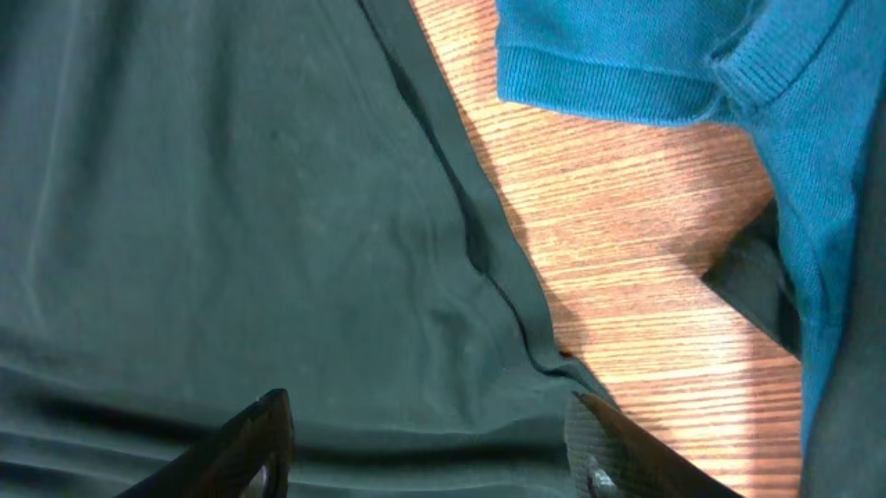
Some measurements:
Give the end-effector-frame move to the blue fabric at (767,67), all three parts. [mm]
88 mm to the right, 66 mm up and 57 mm forward
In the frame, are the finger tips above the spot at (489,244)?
No
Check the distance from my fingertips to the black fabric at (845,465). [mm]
177 mm
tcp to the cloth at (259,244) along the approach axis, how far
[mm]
134 mm
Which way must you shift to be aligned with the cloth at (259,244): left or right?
Left
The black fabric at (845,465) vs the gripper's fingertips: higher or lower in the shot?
Lower
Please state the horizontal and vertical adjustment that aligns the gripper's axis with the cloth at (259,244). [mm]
91 mm to the left and 21 mm down
